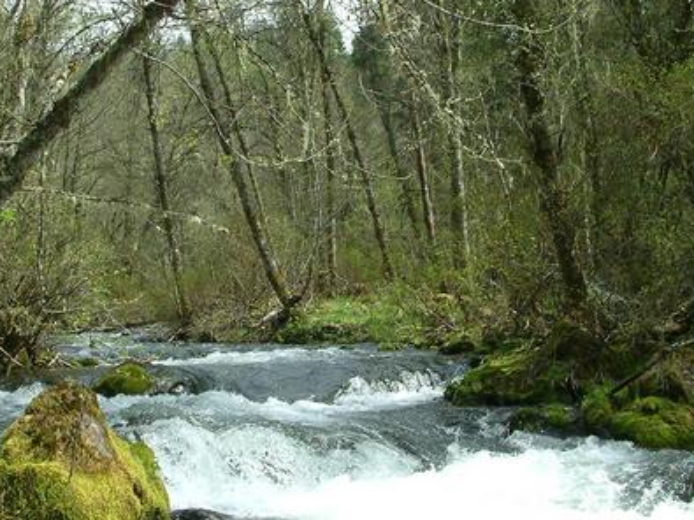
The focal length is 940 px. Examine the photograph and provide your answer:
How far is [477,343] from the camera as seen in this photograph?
566 inches

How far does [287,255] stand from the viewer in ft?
65.9

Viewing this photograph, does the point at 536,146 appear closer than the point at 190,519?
No

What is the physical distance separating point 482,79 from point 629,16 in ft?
9.90

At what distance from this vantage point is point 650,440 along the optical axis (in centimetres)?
892

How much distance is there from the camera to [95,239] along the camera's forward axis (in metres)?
14.1

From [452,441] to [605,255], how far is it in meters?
3.17

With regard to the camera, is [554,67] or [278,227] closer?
[554,67]

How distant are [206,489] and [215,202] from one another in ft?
68.3

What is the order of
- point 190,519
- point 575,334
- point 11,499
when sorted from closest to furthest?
point 11,499
point 190,519
point 575,334

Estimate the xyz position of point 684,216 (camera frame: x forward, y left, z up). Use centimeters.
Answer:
(1137, -394, 50)

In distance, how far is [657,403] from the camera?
9428mm

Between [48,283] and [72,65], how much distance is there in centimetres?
838

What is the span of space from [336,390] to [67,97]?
28.9 ft

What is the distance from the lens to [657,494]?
7.47 meters

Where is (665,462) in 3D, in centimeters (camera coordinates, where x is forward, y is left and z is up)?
(831, -274, -176)

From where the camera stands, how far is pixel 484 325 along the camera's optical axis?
1418cm

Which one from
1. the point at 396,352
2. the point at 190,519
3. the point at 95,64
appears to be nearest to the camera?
the point at 95,64

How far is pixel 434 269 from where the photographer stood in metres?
15.1

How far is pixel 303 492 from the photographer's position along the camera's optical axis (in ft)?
26.9

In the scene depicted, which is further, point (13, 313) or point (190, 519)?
point (13, 313)

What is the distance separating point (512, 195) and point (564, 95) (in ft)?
4.78

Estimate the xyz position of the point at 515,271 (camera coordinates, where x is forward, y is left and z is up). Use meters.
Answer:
(12.67, -2.23, -0.16)
